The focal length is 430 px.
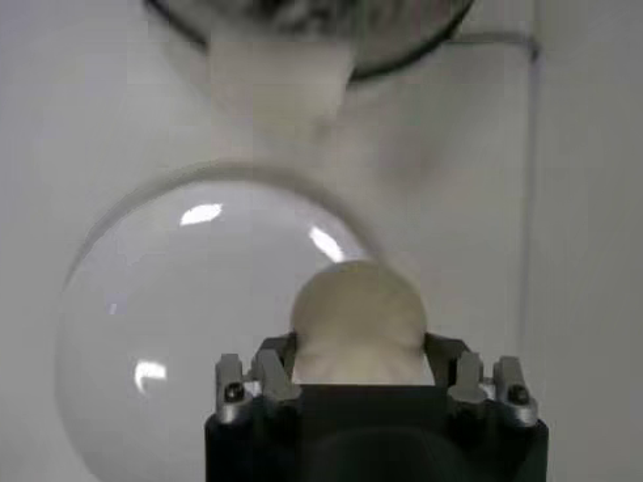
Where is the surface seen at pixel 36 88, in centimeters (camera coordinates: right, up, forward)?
(-27.1, 14.5, 41.8)

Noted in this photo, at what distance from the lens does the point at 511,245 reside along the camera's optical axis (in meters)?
0.49

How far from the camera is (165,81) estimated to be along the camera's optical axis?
43.5 cm

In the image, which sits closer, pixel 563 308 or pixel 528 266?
pixel 563 308

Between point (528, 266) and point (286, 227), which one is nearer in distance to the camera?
point (286, 227)

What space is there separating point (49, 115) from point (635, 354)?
575 millimetres

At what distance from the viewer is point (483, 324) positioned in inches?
18.73

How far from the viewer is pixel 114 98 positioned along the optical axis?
0.43 metres

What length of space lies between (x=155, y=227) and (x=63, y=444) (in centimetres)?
21.8

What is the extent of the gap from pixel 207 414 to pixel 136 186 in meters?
0.23

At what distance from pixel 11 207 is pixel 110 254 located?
105mm

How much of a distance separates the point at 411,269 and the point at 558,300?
15.4 cm

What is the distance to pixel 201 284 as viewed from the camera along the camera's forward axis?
424mm

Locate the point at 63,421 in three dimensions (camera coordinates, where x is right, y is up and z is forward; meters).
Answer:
(-0.231, -0.161, 0.392)

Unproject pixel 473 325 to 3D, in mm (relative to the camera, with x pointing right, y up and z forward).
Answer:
(171, -95, 474)

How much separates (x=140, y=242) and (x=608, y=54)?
0.49 meters

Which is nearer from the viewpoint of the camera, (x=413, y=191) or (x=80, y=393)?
(x=80, y=393)

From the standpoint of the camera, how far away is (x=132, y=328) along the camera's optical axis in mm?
412

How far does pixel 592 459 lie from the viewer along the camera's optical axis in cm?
36.7

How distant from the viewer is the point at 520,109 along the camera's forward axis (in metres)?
0.50

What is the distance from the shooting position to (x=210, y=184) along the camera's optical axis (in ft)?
1.35
